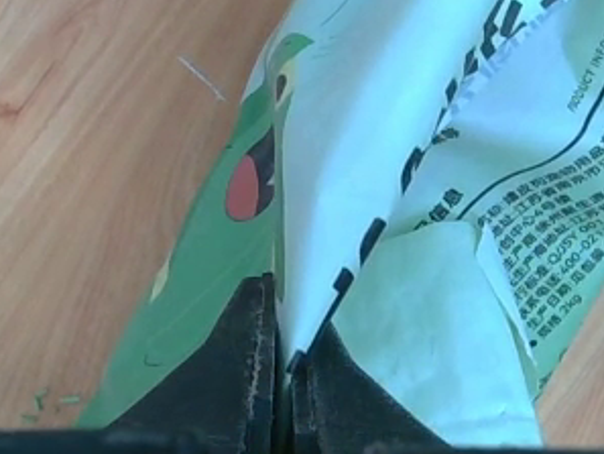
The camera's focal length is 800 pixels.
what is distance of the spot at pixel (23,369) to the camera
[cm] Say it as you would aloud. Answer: Twenty-six centimetres.
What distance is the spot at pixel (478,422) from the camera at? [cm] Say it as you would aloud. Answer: Fourteen centimetres.
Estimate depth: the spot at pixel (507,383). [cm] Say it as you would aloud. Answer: Fifteen centimetres.
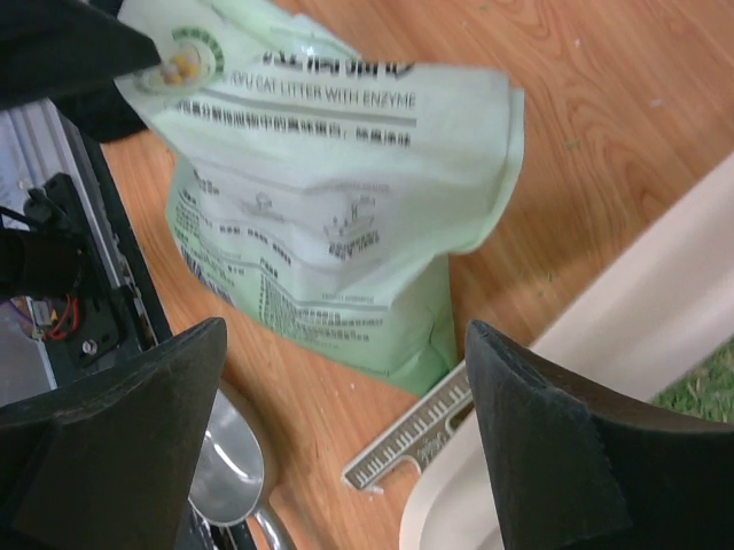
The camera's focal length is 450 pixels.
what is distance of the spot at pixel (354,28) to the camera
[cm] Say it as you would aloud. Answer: Thirty-six centimetres.
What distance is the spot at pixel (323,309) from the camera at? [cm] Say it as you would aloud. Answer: Twenty-three centimetres.
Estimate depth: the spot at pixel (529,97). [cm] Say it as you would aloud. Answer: Thirty-one centimetres.
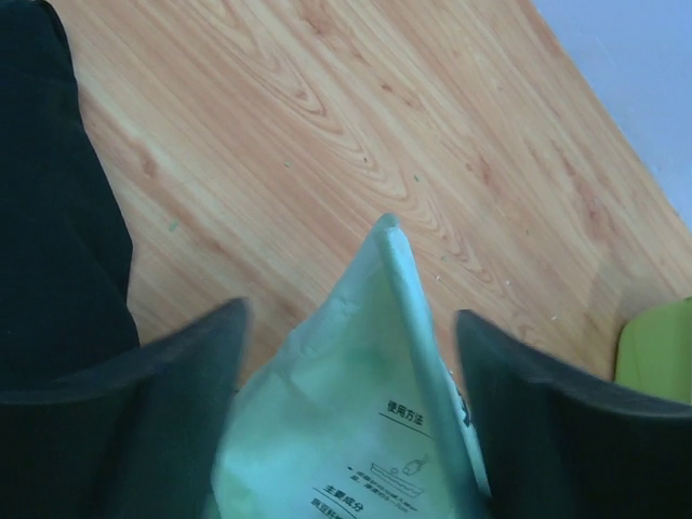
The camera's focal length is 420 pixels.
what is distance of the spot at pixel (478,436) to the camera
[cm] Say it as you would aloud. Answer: Twelve centimetres.
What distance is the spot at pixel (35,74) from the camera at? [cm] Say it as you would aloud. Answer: Nineteen centimetres.
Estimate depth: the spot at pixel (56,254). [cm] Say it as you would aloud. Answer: Seventeen centimetres.
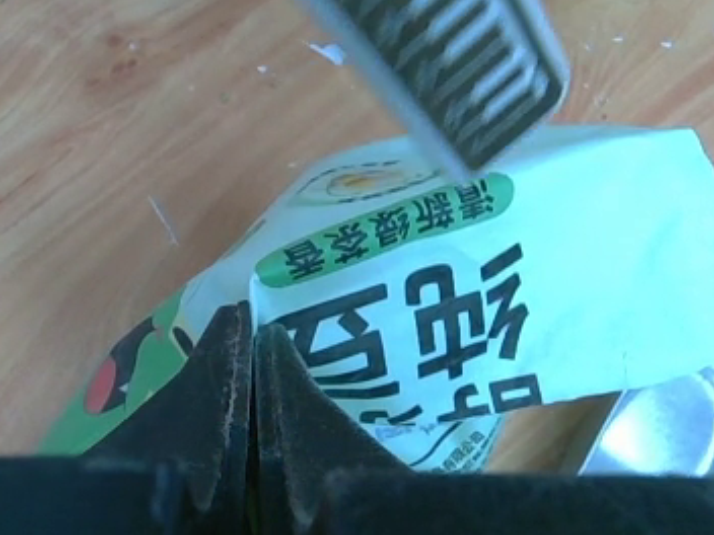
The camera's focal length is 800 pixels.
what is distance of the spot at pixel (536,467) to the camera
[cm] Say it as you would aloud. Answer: Thirty-one centimetres.
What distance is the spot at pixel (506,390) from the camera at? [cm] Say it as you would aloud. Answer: Eighteen centimetres.
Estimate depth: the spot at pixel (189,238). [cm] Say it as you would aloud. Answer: Twenty-nine centimetres.
